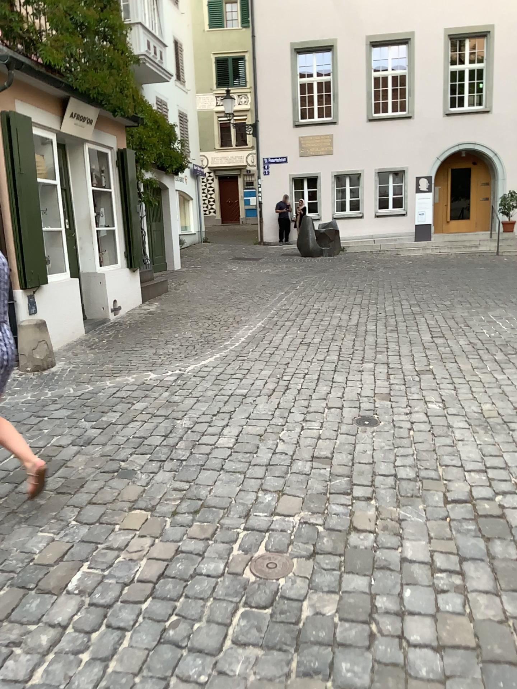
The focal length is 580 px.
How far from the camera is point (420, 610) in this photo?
7.18ft

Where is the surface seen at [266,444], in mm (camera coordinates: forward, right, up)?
(3758, 46, -664)

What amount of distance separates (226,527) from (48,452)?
152cm

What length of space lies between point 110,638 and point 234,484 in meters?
1.23

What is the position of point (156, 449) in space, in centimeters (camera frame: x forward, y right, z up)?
(372, -67, -69)

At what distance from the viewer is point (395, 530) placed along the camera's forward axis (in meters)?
2.73

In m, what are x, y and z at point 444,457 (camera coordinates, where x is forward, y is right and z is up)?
(3.45, 1.11, -0.69)

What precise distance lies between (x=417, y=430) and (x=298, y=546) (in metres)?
1.54

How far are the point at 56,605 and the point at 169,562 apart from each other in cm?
49

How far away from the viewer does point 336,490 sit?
3.14m

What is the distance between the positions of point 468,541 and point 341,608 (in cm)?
77

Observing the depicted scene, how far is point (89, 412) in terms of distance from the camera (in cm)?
440

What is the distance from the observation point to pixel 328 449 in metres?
3.64

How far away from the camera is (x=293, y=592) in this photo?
2.33 metres

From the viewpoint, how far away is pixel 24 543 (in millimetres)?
2709

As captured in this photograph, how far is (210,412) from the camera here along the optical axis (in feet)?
14.2

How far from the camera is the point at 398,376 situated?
195 inches
